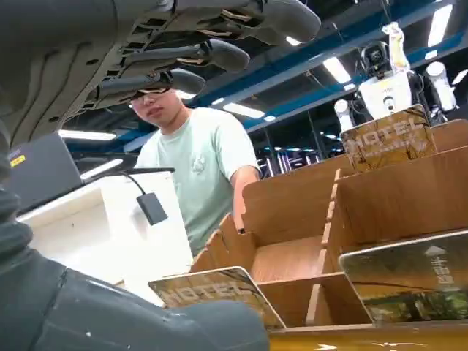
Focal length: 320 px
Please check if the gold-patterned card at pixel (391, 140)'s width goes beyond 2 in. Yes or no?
No.
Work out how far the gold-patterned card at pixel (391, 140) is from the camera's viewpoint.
Approx. 8.6 in.
